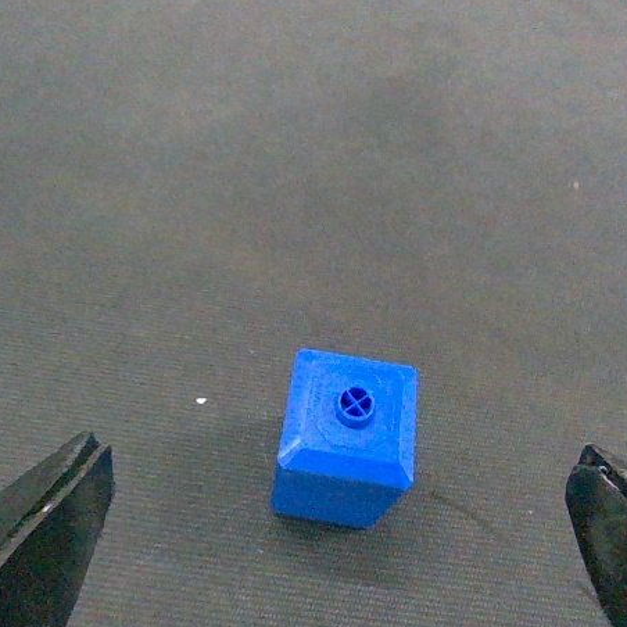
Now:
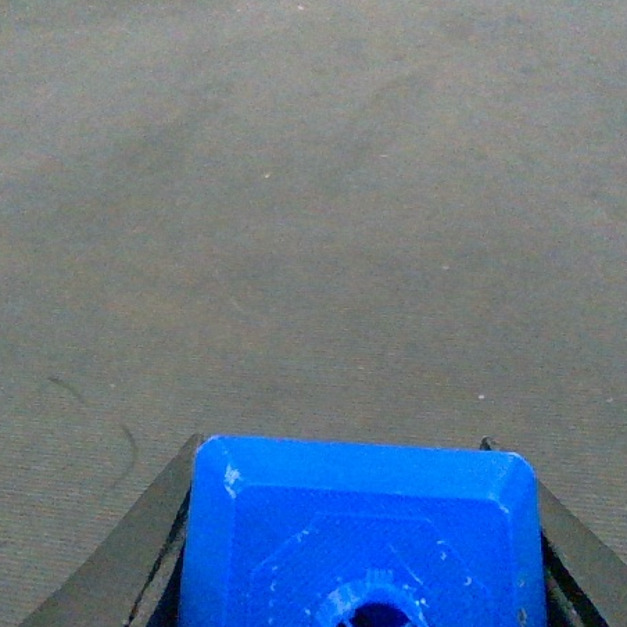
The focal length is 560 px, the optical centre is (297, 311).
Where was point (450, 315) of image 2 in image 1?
out of view
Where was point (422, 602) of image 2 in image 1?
moved
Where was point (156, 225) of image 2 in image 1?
[465, 245]
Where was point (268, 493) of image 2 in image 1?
moved
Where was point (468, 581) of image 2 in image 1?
moved
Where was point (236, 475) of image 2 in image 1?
moved
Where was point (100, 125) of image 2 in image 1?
[298, 63]
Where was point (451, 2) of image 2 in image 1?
out of view
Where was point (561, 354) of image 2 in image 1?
out of view
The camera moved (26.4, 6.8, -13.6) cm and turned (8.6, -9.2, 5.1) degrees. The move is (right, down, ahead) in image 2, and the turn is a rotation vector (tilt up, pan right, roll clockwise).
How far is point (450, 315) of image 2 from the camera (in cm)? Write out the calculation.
In image 1: out of view, so can't triangulate
Depth ≈ 35.4 cm
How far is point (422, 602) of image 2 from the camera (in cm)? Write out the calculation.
In image 1: it moved, so can't triangulate
Depth ≈ 6.4 cm
